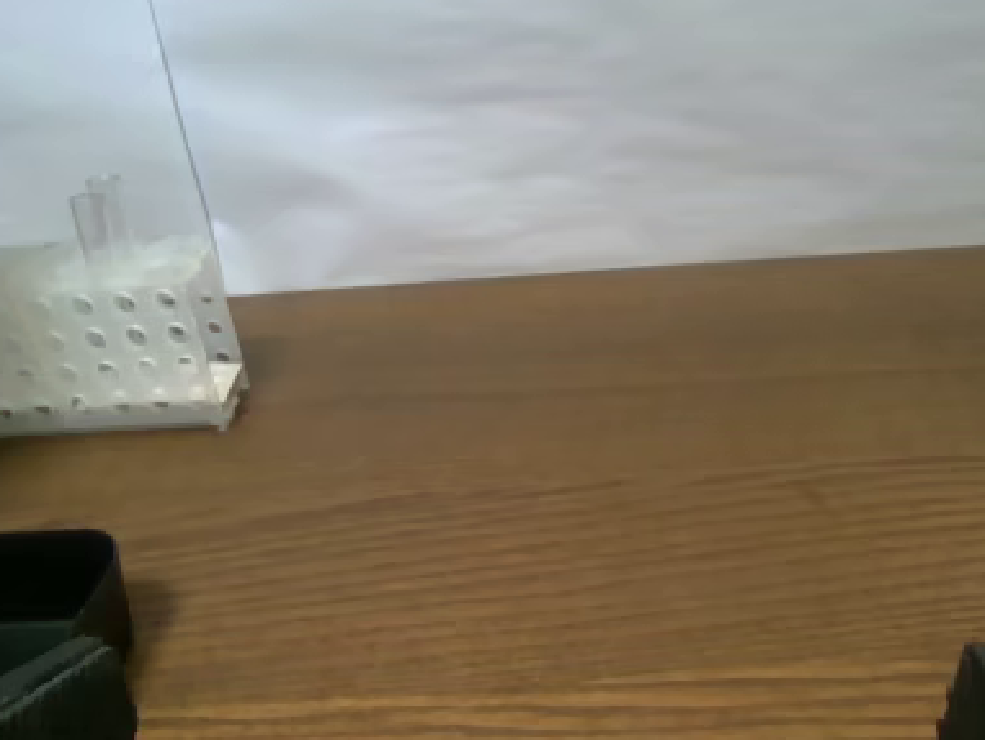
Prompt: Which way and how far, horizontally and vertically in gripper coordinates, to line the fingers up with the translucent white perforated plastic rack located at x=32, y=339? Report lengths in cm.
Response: left 27.3 and down 9.3

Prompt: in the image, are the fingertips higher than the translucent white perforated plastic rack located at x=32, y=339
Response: no

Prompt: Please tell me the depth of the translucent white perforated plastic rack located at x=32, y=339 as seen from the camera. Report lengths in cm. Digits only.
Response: 44.4

